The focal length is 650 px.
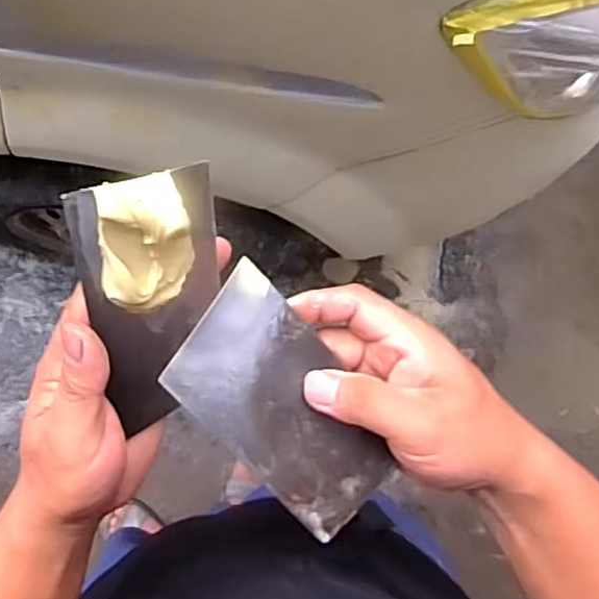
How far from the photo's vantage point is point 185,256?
291 mm

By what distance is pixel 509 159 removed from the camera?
78.6 centimetres

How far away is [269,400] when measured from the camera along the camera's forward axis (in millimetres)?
337

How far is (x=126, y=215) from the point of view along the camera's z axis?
0.811 ft

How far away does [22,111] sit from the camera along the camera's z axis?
59.5 centimetres

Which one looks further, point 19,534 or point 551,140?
point 551,140

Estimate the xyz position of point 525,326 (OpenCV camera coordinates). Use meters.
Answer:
(0.460, 0.051, 1.522)

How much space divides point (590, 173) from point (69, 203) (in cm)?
159.9

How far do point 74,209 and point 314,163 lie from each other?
0.478m

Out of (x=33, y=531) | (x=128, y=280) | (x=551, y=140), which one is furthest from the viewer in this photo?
(x=551, y=140)

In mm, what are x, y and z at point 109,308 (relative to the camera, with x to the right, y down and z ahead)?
(-82, 4, 268)

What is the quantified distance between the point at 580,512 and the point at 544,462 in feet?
0.095

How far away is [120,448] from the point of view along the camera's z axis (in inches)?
11.48

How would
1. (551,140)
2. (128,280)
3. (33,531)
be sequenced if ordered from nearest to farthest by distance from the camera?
(128,280) < (33,531) < (551,140)

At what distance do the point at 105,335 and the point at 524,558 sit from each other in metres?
0.248

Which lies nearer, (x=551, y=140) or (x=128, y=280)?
(x=128, y=280)

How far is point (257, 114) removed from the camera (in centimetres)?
60.5

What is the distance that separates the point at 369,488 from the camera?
36.5cm

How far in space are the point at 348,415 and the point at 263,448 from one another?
0.153ft

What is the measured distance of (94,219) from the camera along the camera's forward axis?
0.795 feet

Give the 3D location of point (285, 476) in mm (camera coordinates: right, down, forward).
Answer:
(-10, 90, 345)

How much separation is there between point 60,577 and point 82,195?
19.9cm
